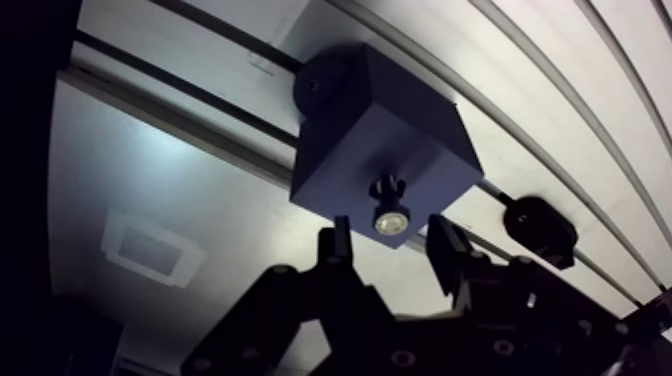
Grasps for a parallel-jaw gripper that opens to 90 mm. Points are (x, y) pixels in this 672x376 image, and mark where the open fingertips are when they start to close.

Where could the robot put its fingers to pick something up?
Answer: [[536, 256], [580, 205]]

